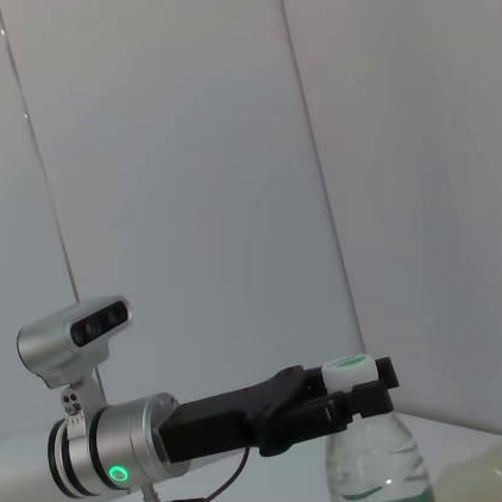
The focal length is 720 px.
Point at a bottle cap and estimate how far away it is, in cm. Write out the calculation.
Position in the image: (353, 369)
Endpoints: (323, 379), (376, 365)
Span in the image = √((376 - 323)² + (379 - 365)²) = 55 px
Physical span ≈ 3.2 cm
Distance from the camera = focal length · physical span / span in the image = 720 · 3.2 / 55 = 41.9 cm
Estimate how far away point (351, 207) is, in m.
0.922
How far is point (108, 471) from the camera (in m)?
0.476
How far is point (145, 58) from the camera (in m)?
0.886
